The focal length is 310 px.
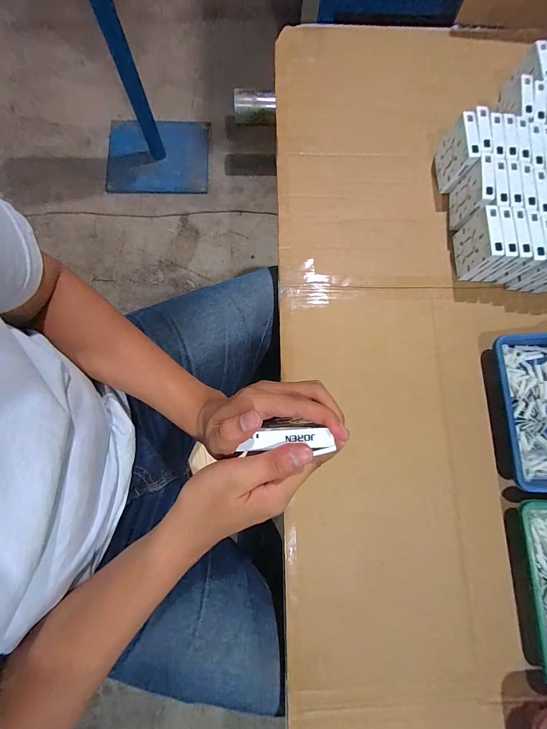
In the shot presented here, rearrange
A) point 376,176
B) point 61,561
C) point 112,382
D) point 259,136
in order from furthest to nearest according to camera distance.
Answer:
point 259,136 > point 376,176 > point 112,382 > point 61,561

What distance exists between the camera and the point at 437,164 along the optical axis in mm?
576

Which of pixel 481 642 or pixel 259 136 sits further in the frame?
pixel 259 136

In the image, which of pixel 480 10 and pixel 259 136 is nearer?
pixel 480 10

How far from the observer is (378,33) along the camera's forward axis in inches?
25.71

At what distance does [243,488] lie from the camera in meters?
0.241

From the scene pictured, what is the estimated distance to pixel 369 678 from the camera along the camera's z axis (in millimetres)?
426

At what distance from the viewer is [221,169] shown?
56.32 inches

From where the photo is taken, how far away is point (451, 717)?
1.372 ft

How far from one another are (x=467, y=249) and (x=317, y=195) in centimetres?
27.9

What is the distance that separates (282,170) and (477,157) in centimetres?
32.4

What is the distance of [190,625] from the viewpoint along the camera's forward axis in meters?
0.388

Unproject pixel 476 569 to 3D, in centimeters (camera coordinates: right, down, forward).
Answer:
(30.3, 30.7, 45.8)

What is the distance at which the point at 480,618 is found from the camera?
0.444 metres

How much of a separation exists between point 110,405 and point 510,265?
0.623m

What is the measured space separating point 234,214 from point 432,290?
111.3 centimetres

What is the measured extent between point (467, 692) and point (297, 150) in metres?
0.905

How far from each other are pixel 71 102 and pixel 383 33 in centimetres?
156.5

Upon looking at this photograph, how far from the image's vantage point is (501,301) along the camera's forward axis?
53.9cm

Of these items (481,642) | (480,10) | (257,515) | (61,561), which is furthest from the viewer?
(480,10)

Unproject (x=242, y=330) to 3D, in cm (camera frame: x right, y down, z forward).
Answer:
(-5.3, -5.8, 52.2)

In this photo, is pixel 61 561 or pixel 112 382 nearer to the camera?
pixel 61 561

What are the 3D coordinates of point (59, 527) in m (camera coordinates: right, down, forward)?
(-0.187, 0.142, 0.268)
